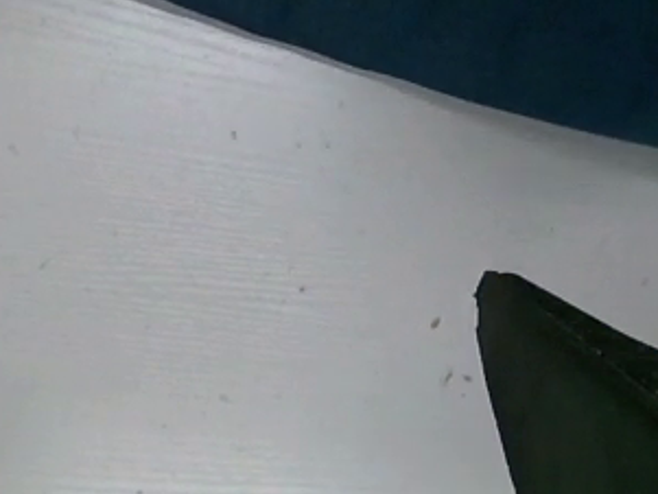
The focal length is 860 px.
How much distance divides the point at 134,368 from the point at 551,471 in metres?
0.25

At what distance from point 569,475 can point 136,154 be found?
0.25 meters

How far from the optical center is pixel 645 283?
462 mm

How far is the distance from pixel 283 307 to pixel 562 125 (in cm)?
16.0

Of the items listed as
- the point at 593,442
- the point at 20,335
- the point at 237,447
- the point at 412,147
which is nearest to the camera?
the point at 593,442

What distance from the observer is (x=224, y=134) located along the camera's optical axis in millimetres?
350

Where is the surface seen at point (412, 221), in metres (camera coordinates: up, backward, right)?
(0.012, -0.394, 0.037)

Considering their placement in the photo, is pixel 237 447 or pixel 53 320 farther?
pixel 237 447

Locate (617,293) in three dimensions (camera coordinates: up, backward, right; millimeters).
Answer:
(-23, -453, 147)

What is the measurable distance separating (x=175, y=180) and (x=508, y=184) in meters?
0.17

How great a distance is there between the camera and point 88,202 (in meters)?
0.33

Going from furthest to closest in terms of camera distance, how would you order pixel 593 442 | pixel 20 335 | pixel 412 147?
pixel 412 147 → pixel 20 335 → pixel 593 442

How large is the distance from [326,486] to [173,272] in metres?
0.12

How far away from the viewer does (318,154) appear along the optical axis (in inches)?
14.56

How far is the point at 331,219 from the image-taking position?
1.232ft

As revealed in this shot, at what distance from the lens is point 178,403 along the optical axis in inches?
13.86

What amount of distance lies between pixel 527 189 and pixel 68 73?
0.736 feet

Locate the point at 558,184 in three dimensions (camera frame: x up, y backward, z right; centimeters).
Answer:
(3.1, -43.0, 11.2)

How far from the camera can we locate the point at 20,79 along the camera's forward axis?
311 mm

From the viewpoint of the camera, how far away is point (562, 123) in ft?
1.34

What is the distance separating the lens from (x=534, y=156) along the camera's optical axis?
16.60 inches

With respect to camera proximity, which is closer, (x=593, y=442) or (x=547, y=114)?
(x=593, y=442)

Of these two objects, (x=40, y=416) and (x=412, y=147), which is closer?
(x=40, y=416)
